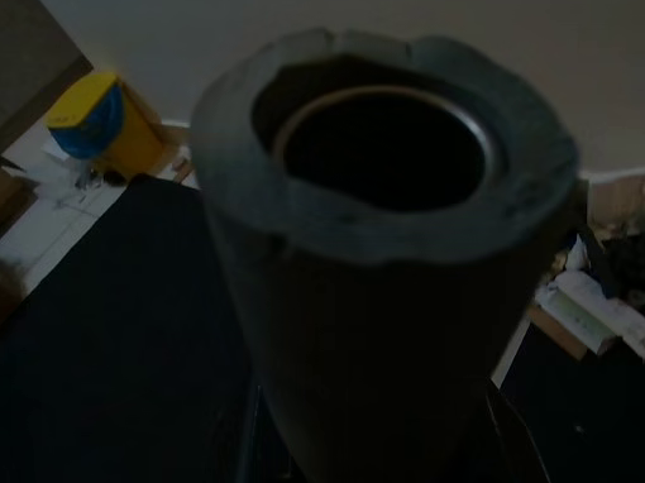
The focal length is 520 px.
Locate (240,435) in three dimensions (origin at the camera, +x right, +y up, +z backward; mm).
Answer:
(-11, -25, -66)

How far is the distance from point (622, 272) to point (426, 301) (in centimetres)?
73.3

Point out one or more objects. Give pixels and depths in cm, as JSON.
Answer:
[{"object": "dark foam-sleeved pole", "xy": [381, 277], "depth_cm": 4.4}]

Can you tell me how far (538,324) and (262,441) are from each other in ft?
2.36

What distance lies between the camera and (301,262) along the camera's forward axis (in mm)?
44

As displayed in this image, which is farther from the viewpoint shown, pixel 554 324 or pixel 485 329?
pixel 554 324

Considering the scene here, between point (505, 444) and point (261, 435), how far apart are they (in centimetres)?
3.2

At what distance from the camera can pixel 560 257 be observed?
0.74 metres

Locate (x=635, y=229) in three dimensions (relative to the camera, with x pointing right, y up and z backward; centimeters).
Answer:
(43.3, 1.6, -69.9)

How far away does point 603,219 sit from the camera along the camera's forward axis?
2.303 ft

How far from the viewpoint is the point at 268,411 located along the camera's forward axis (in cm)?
6.6

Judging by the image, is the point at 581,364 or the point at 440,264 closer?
the point at 440,264

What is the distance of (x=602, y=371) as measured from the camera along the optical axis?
2.095 ft

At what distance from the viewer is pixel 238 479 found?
61mm

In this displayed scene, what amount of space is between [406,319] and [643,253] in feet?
2.43

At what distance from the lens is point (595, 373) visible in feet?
2.10

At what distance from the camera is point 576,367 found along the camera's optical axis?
65.5cm
